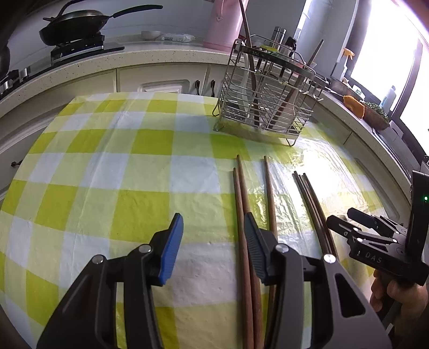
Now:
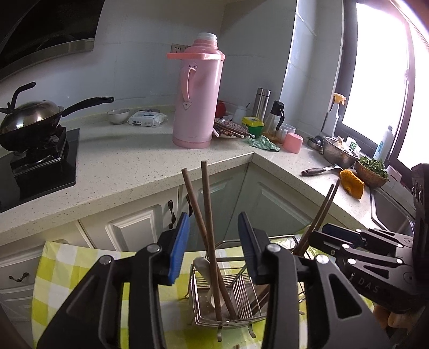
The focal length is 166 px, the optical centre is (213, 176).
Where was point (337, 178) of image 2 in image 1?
[341, 102]
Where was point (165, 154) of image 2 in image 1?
[198, 47]
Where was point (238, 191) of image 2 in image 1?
hidden
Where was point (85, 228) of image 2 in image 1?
[120, 85]
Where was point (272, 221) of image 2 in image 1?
hidden
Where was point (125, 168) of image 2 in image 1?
[167, 46]
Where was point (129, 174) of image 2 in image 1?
[171, 48]
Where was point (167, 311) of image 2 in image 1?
[196, 121]
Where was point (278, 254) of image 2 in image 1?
on the gripper
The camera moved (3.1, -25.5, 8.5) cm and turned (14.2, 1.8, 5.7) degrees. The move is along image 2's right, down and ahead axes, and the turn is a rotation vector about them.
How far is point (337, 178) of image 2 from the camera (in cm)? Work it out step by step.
In image 1: (341, 102)
Lens distortion: too large to triangulate
Estimated depth ~ 53.4 cm
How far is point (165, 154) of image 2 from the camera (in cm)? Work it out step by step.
In image 1: (198, 47)
Lens distortion: too large to triangulate
Estimated depth ~ 46.1 cm
